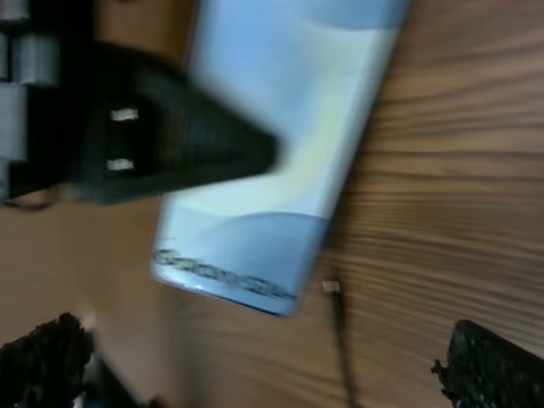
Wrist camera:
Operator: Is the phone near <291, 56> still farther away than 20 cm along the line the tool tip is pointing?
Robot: No.
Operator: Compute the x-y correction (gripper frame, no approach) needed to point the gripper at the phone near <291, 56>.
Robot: Right: 0.7 cm; up: 6.3 cm.
